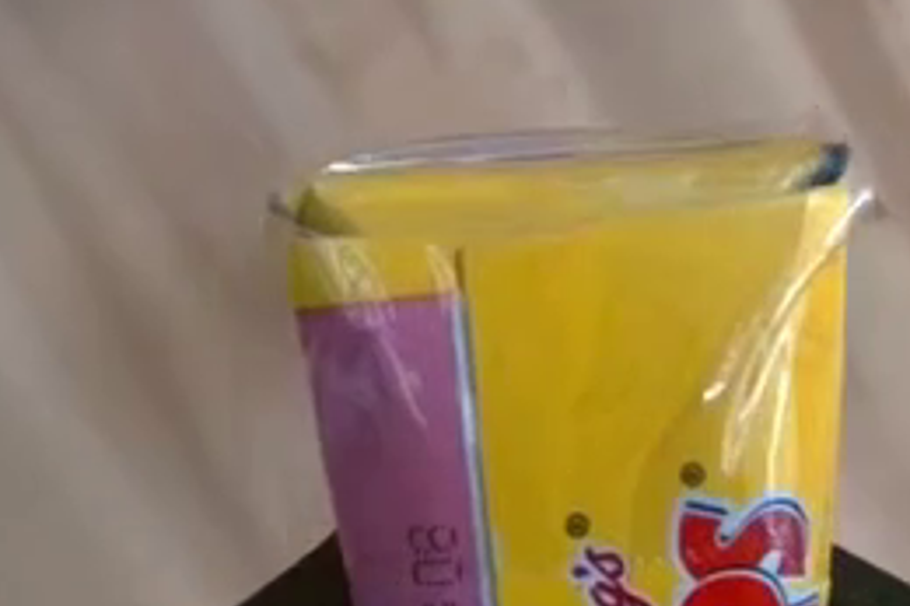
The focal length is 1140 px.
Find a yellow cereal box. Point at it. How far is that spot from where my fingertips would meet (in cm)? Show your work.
Where the fingertips would meet: pixel (588, 566), depth ≈ 10.9 cm
Yellow cereal box: pixel (568, 295), depth ≈ 7.5 cm
Ahead = object depth - fingertip depth = 7.5 - 10.9 = -3.4 cm
Right of the fingertips ≈ -0.5 cm
Down from the fingertips ≈ -2.4 cm
Straight-line distance = sqrt(ahead^2 + right^2 + down^2) = sqrt((-3.4)^2 + (-0.5)^2 + (-2.4)^2) = 4.2 cm
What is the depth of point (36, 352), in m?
0.237
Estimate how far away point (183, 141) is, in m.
0.232
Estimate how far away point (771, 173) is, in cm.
7.9
